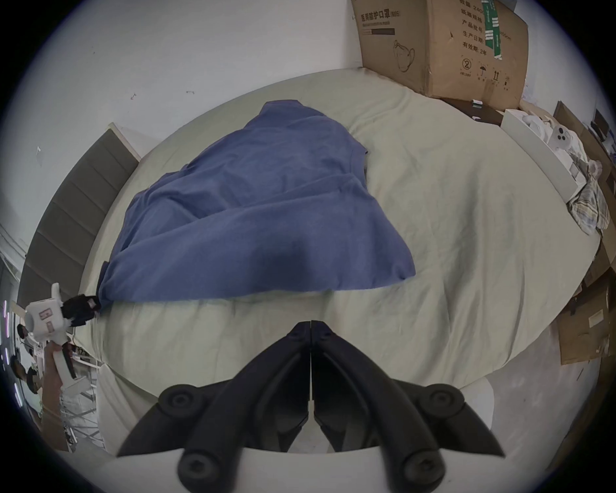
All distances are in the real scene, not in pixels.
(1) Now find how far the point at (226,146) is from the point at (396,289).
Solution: about 413 millimeters
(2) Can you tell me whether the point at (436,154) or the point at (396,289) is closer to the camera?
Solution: the point at (396,289)
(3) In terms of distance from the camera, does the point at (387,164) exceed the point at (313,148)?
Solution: no
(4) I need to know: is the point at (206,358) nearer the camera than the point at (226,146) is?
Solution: yes
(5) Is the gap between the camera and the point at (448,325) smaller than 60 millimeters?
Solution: no
